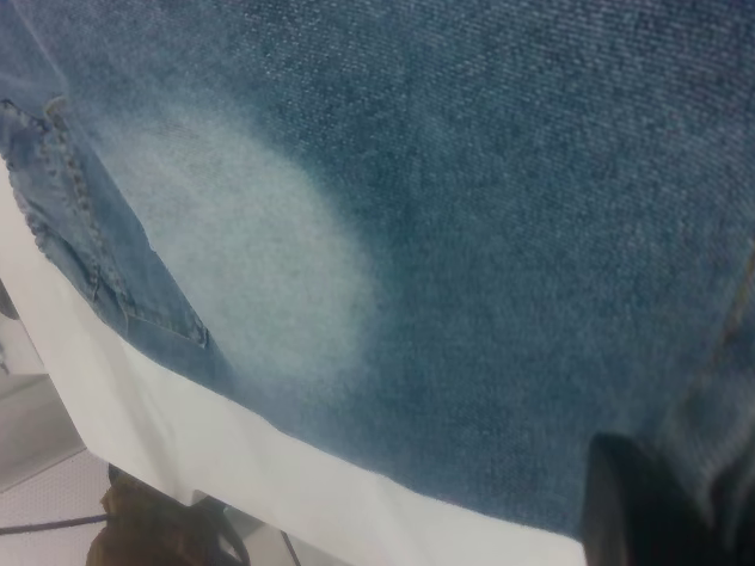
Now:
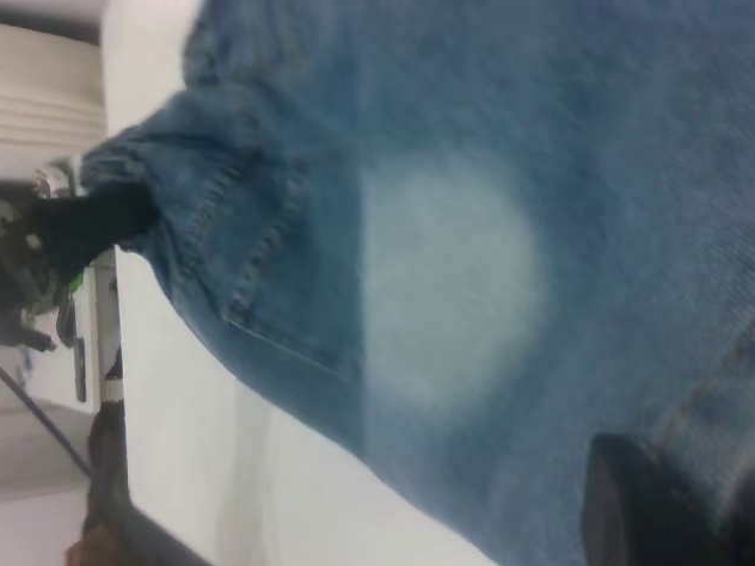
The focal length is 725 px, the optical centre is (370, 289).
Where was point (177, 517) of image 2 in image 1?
[118, 455]
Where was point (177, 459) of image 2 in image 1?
[93, 401]
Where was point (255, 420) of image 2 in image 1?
[118, 343]
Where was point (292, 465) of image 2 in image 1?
[158, 377]
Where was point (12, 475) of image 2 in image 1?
[34, 451]
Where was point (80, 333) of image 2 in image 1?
[18, 302]
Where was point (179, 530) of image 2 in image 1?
[124, 467]
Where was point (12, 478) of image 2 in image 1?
[35, 453]
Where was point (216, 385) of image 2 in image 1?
[81, 318]
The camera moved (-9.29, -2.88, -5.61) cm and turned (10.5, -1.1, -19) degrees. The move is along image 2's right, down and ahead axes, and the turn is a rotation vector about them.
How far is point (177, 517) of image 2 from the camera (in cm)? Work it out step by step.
Match in image 1: (118, 455)
Lens distortion: small
Corrected for the turn = (118, 455) rotated by (-10.5, 1.1, 19) degrees = (57, 503)
Parallax in x = 57 - 177 = -120 px
Pixels from centre = 57 - 370 = -313 px
Depth = (focal length * move right - pixels from centre * move ahead) / parallax = (725 * (-9.29) - (-313) * (-5.61)) / (-120) = (-6735.25 - 1755.93) / (-120) = -8491.18 / (-120) = 70.8 cm
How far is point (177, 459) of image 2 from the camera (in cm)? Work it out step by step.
Match in image 1: (93, 401)
Lens distortion: small
Corrected for the turn = (93, 401) rotated by (-10.5, 1.1, 19) degrees = (56, 440)
Parallax in x = 56 - 177 = -121 px
Pixels from centre = 56 - 370 = -314 px
Depth = (focal length * move right - pixels from centre * move ahead) / parallax = (725 * (-9.29) - (-314) * (-5.61)) / (-121) = (-6735.25 - 1761.54) / (-121) = -8496.79 / (-121) = 70.2 cm
